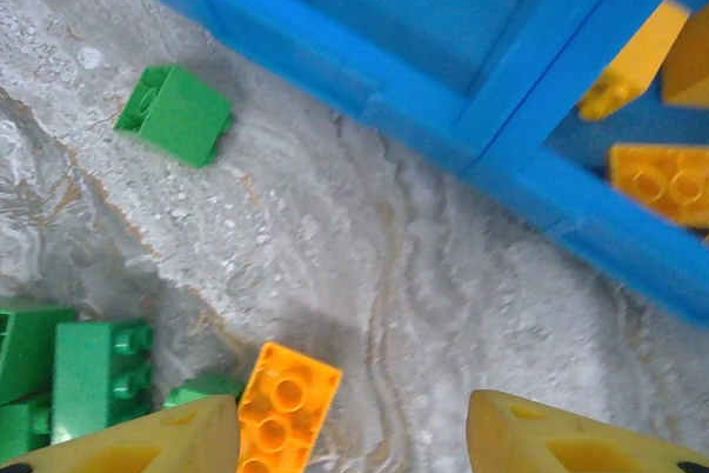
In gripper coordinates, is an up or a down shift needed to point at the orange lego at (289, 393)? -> down
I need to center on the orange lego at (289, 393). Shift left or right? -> left
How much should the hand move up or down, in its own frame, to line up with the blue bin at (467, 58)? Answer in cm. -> up: 5.9
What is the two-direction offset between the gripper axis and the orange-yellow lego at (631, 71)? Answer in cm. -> right: 10.9; up: 5.6
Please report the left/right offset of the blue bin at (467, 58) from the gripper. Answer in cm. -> right: 5.3
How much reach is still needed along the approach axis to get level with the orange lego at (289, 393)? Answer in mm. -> 66
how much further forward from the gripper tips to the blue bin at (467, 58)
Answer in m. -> 0.153
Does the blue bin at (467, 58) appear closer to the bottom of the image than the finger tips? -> No
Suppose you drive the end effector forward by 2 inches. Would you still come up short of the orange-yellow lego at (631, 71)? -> Yes
